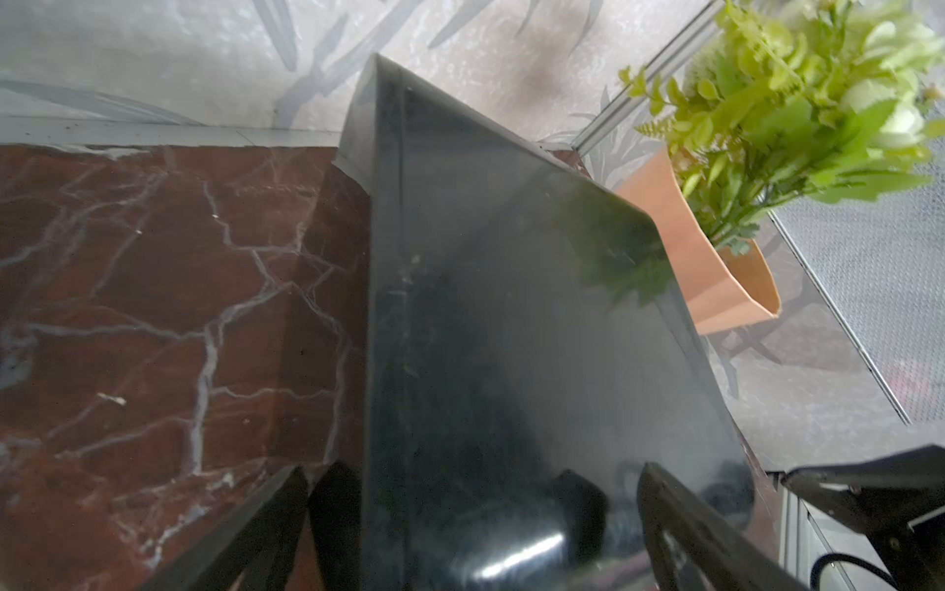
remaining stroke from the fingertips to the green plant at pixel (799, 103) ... 18 centimetres
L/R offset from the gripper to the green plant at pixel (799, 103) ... 21 centimetres to the right
